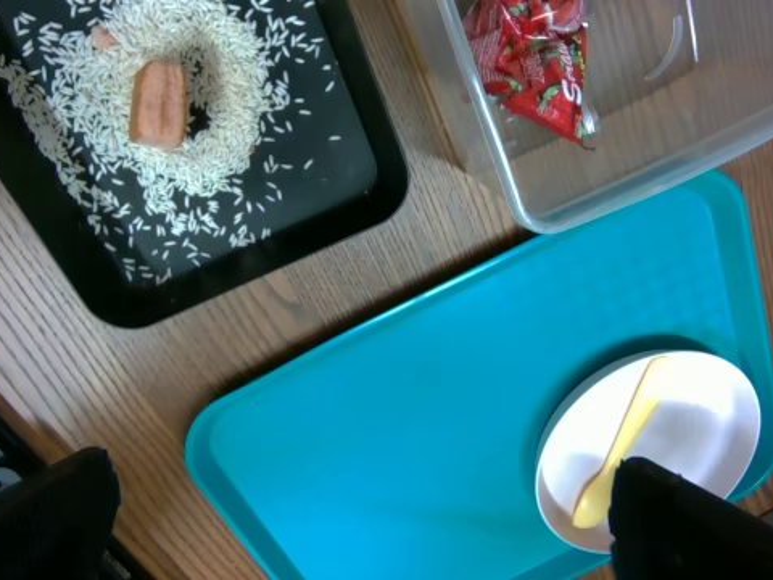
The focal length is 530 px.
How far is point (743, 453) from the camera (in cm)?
42.2
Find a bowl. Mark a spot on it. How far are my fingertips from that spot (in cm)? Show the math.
Where the fingertips would meet: pixel (361, 477), depth ≈ 9.5 cm
Bowl: pixel (698, 437), depth ≈ 42.2 cm
Forward = object depth - fingertip depth = 42.2 - 9.5 = 32.7 cm
Right of the fingertips ≈ 27.1 cm
Down from the fingertips ≈ 8.5 cm
Distance = sqrt(forward^2 + right^2 + down^2) = sqrt(32.7^2 + 27.1^2 + 8.5^2) = 43.3 cm
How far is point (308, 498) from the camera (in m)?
0.388
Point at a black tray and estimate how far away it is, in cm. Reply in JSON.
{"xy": [322, 215], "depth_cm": 31.5}
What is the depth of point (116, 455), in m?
0.353
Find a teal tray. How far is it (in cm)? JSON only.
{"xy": [361, 458], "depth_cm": 38.3}
